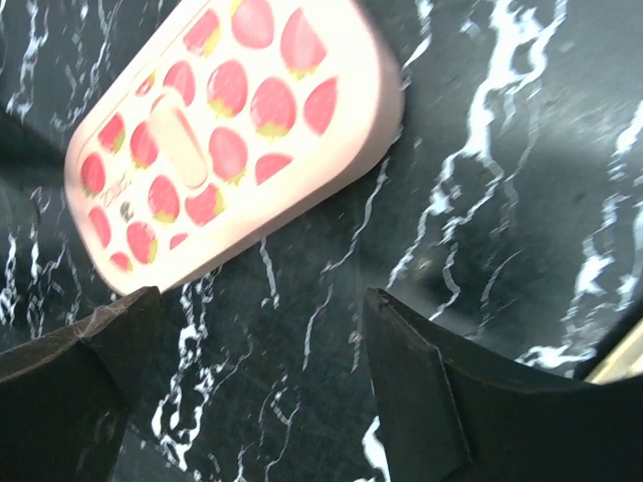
The actual distance between the spot at (31, 217) and the spot at (339, 351) is close to 16.6 centimetres.
Taking depth into account, the spot at (236, 274) and the spot at (305, 249) are 5.0 centimetres apart.
Comparing the spot at (305, 249) and the spot at (31, 217), the more distant object is the spot at (305, 249).
